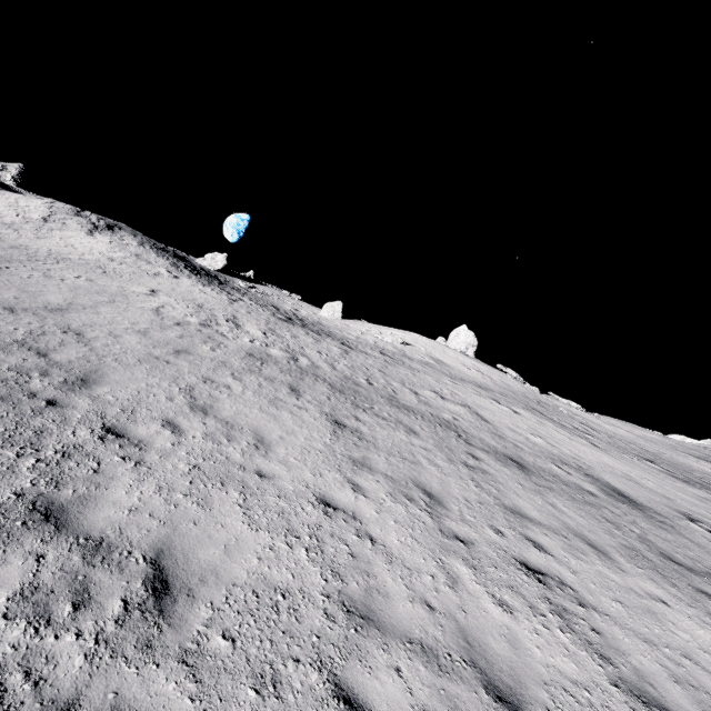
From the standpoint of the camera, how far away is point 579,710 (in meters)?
4.30

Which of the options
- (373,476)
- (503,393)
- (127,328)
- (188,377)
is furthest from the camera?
(503,393)

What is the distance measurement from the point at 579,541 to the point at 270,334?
636 inches

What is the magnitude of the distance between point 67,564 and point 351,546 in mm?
3693

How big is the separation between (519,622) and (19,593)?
6.27 meters

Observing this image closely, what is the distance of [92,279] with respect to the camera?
1770cm

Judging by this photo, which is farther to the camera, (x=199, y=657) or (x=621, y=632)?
(x=621, y=632)

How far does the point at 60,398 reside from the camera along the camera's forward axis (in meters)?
6.90

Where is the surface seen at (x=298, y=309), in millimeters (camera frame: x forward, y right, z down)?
(41875, -6739, -5431)

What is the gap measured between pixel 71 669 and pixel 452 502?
23.4ft

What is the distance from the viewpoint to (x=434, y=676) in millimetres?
4098

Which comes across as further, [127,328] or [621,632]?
[127,328]

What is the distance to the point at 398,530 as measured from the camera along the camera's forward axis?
6.59m

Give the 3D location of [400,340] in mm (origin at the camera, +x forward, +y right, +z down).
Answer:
(34375, 4351, -1450)

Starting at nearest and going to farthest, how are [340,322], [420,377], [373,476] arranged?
[373,476] < [420,377] < [340,322]

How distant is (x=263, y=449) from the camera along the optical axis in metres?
7.77

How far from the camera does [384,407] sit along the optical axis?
13.9 metres

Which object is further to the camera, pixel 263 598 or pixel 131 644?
pixel 263 598

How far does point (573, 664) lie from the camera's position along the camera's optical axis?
16.2 feet

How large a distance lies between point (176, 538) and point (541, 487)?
10.5 m

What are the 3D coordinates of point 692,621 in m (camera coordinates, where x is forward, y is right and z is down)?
(6.80, 6.45, 5.09)

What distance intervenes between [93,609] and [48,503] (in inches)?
70.3

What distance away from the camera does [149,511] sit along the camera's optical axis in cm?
499
